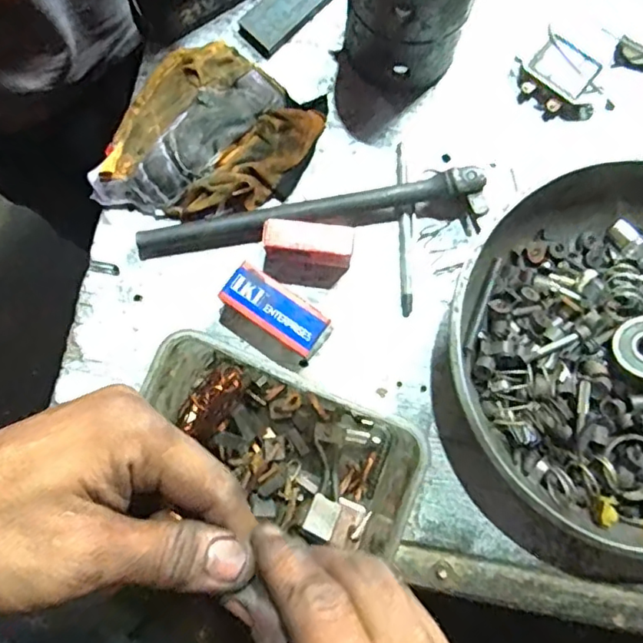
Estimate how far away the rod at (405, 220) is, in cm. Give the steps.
Edges: (402, 143), (407, 318)
Physical size ≈ 13.0 cm
Size in the image = sqrt((407 - 402)^2 + (318 - 143)^2) = 175 px
Focal length ≈ 580 px
Depth = focal length * physical size / size in the image = 580 * 13.0 / 175 = 43.1 cm
